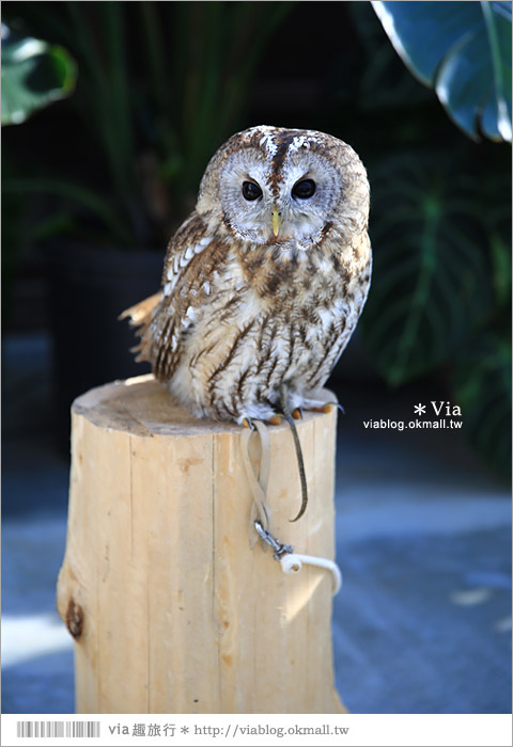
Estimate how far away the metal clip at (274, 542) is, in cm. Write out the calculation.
Opposite edges: (254, 523), (292, 553)
Real span ≈ 4.0 cm
Apparent span = √((292 - 254)² + (553 - 523)²) = 48 px
Focal length ≈ 3530 px
Depth = focal length × real span / apparent span = 3530 × 4.0 / 48 = 294.2 cm
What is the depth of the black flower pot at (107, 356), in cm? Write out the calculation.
Opposite edges: (90, 244), (66, 449)
Real span ≈ 22.4 cm
Apparent span = √((90 - 66)² + (449 - 244)²) = 206 px
Depth = focal length × real span / apparent span = 3530 × 22.4 / 206 = 383.8 cm
